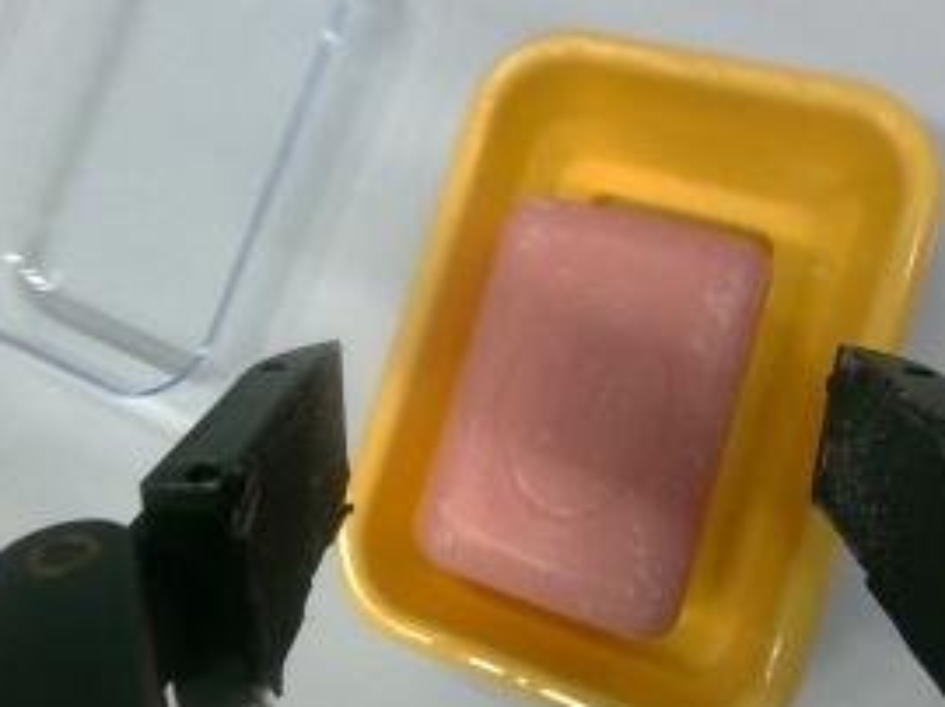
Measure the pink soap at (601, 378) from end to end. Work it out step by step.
Real size ≈ 7.8 cm
Endpoints: (536, 608), (649, 211)
Size in the image = √((649 − 536)² + (608 − 211)²) = 413 px
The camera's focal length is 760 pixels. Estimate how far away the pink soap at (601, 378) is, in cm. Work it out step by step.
Distance from the camera = focal length × real size / size in the image = 760 × 7.8 / 413 = 14.4 cm
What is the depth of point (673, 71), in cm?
14.9
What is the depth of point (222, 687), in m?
0.07
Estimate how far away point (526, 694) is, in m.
0.15
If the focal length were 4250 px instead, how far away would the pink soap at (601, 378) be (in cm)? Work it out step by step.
Distance from the camera = focal length × real size / size in the image = 4250 × 7.8 / 413 = 80.3 cm
